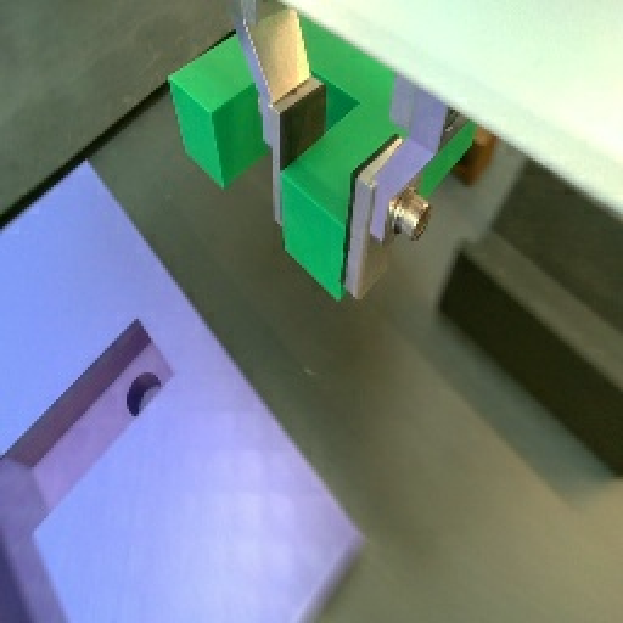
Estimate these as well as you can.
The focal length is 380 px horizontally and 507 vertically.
Figure out whether the spot at (361, 582) or the spot at (356, 210) is nearer the camera. -> The spot at (356, 210)
Figure out whether the spot at (110, 283) or the spot at (35, 118) is nearer the camera. -> The spot at (110, 283)
Figure out whether the spot at (66, 417) or the spot at (264, 315) is nearer the camera. -> The spot at (66, 417)
Compute the depth of the spot at (546, 597) in camera coordinates. Use centimeters. Don't use digits. -> Eighteen centimetres
How far is the spot at (66, 417) away from the spot at (264, 315) (centimeters)? Don't use digits. -> Twelve centimetres
